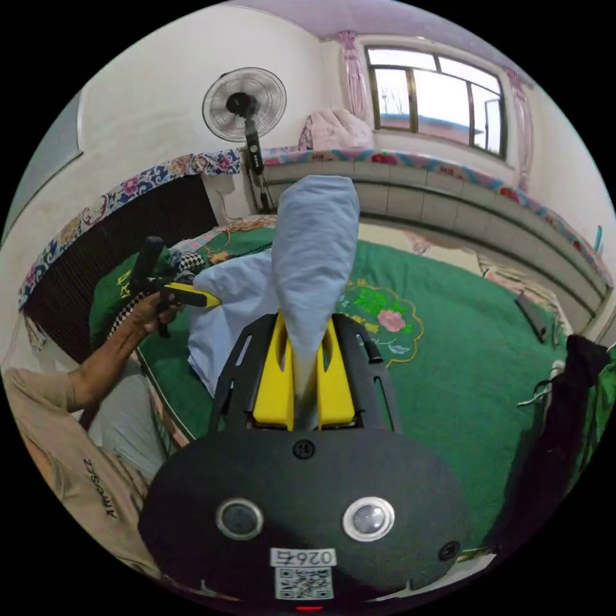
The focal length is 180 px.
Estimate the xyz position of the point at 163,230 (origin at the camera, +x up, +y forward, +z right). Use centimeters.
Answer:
(57.7, 94.1, -102.3)

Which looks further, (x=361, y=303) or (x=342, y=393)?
(x=361, y=303)

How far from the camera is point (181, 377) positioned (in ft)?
1.312

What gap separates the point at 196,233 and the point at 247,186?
2.547 ft

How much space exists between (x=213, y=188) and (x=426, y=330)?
1736 mm

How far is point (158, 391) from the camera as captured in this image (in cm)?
37.2

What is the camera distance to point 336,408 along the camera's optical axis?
0.208ft

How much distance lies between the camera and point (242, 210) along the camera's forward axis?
1.558m

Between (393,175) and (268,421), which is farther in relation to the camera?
(393,175)

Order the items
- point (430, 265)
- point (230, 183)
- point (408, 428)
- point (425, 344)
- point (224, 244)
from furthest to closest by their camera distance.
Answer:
point (230, 183) → point (224, 244) → point (430, 265) → point (425, 344) → point (408, 428)

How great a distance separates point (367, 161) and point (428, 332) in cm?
132.4

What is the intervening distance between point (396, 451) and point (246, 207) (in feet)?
6.606

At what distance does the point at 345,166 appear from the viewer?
3.682 ft

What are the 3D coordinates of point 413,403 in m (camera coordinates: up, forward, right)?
(-0.194, 0.322, 0.224)

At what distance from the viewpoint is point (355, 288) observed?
22.84 inches

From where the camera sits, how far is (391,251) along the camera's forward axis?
68.7cm

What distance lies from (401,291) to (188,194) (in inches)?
59.58

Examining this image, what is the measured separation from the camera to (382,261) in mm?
650

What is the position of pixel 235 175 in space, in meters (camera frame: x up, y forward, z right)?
(1.279, 1.315, -0.684)

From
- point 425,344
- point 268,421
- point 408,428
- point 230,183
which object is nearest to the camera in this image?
point 268,421

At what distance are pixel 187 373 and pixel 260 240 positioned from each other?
73.4 centimetres

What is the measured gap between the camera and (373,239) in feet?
2.638
